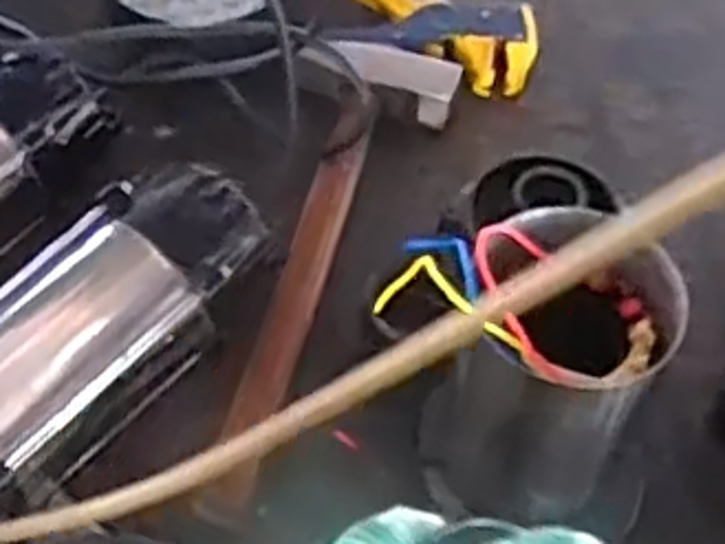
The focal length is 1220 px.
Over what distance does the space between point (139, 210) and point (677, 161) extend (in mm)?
365

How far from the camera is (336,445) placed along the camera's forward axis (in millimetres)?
657

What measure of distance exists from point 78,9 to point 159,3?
55 millimetres

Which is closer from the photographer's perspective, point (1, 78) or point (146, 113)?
point (1, 78)

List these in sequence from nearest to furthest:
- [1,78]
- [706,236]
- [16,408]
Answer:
1. [16,408]
2. [1,78]
3. [706,236]

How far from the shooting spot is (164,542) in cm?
63.2

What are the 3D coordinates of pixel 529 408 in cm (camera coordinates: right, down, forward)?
(7.4, 6.1, 55.4)

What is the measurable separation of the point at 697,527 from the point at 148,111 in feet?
1.41

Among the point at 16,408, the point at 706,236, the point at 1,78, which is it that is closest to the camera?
the point at 16,408

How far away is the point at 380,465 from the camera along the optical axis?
25.70 inches

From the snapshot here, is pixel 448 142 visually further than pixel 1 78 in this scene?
Yes

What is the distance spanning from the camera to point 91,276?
63.3 cm

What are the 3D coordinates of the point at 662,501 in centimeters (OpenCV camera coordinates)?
(15.9, 12.2, 67.2)

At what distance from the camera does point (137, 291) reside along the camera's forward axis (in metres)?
0.64

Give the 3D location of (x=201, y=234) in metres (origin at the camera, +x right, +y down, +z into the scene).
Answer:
(-0.085, -0.020, 0.641)

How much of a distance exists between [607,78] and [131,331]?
37.4cm

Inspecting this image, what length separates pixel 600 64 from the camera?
0.82 metres

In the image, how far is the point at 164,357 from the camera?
640mm

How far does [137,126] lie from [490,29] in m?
0.24

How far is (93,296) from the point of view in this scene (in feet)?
2.07

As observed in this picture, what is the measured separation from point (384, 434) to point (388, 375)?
0.24 metres

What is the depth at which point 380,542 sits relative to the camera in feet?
1.28
